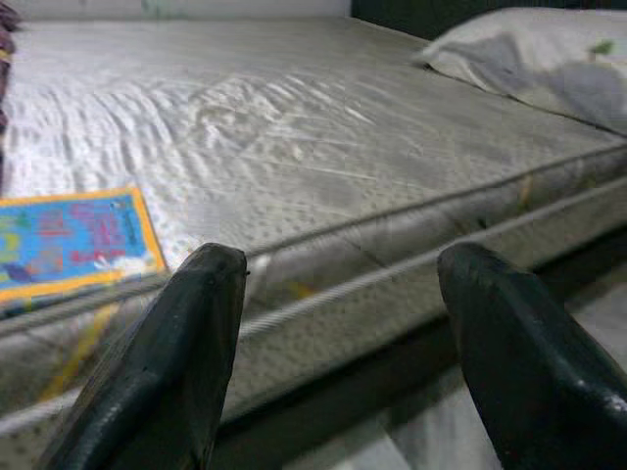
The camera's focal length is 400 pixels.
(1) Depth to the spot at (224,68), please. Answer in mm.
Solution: approximately 924 mm
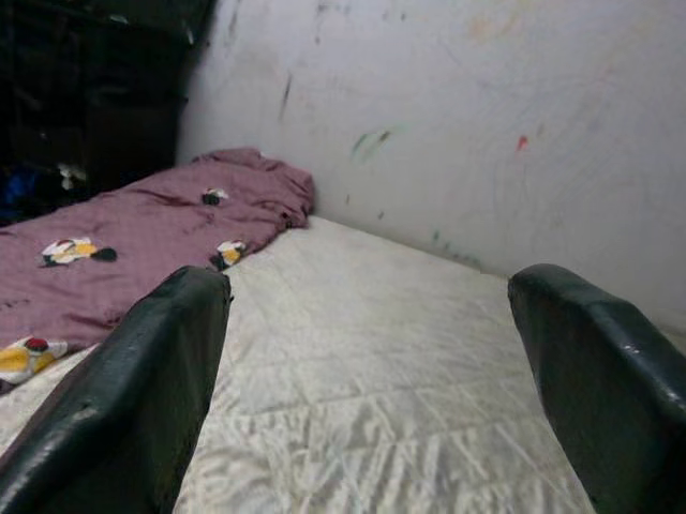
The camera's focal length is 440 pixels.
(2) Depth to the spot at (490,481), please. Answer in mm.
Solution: approximately 584 mm
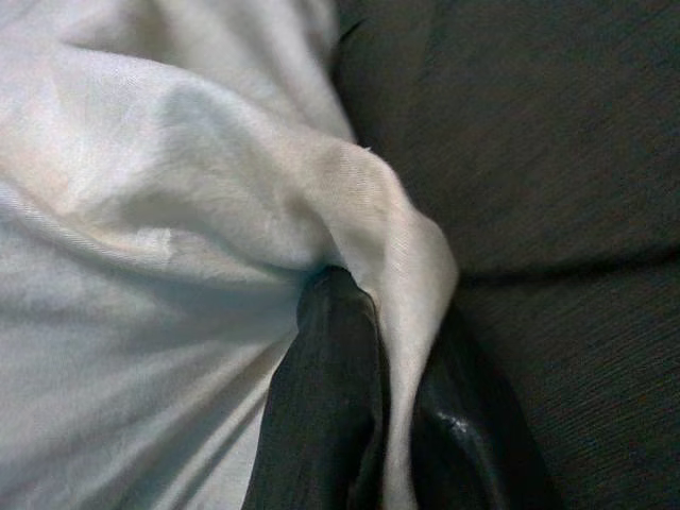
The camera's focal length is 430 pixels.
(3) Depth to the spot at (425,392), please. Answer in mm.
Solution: approximately 59 mm
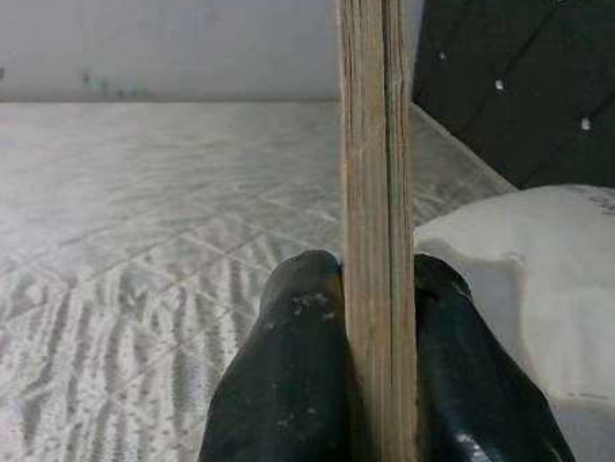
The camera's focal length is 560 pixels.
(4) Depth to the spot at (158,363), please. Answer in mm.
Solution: approximately 599 mm
